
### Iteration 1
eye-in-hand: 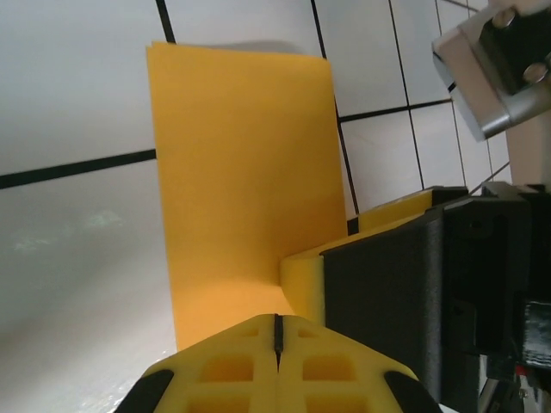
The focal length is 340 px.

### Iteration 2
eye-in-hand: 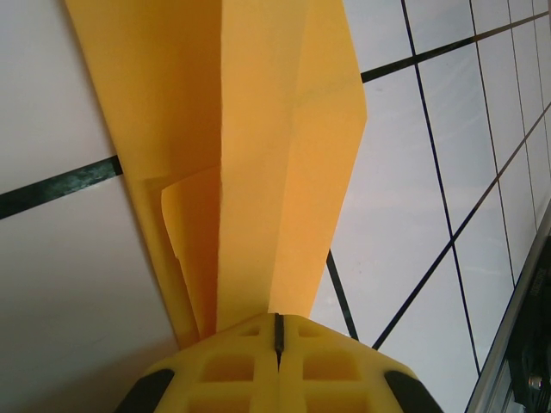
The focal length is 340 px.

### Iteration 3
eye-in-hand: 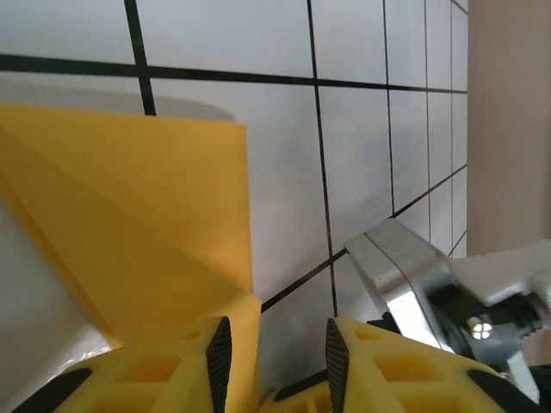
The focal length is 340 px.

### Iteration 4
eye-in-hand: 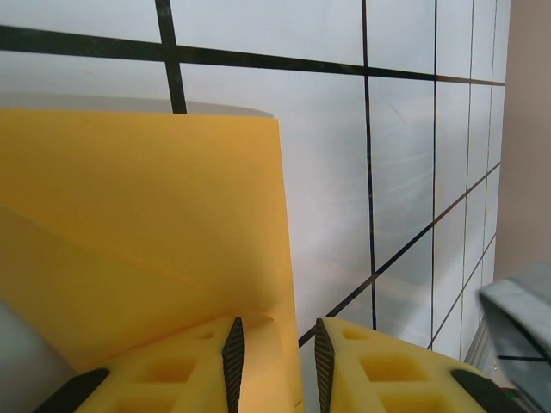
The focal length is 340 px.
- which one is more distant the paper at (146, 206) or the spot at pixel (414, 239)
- the spot at pixel (414, 239)
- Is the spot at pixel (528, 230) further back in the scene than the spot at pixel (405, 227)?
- yep
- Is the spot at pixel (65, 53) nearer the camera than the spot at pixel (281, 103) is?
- yep
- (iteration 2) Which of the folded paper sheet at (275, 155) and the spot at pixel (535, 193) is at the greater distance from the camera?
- the spot at pixel (535, 193)
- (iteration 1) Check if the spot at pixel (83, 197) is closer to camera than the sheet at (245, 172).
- yep
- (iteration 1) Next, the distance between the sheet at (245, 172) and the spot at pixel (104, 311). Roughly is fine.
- roughly 0.08 metres
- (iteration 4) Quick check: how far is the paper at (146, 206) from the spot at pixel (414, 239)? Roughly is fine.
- roughly 0.19 metres
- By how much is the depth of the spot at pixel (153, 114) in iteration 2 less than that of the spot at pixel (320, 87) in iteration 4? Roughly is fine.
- 0.05 metres
